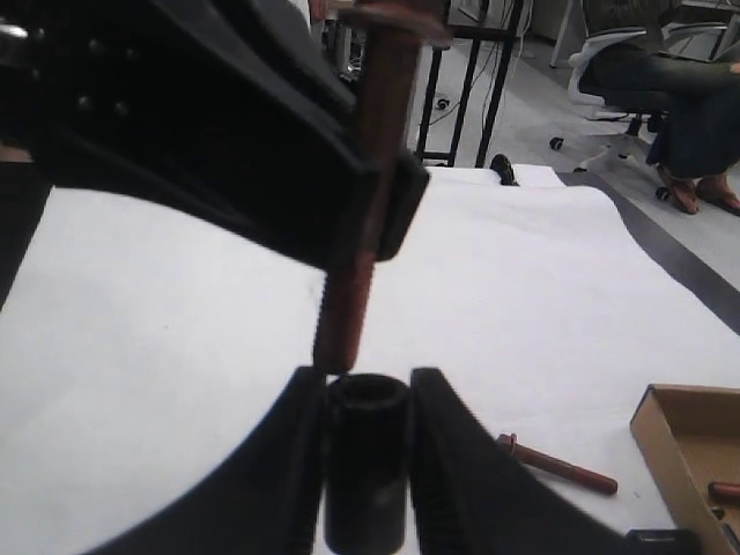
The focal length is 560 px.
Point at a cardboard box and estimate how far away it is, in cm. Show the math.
Pixel: (685, 427)
Endpoints: (685, 386), (685, 527)
Span in the image = 527 - 386 = 141 px
True span ~ 8.9 cm
Distance from the camera = focal length * true span / span in the image = 560 * 8.9 / 141 = 35.3 cm
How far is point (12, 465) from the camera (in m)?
0.319
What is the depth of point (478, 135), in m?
2.686
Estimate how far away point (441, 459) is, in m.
0.084
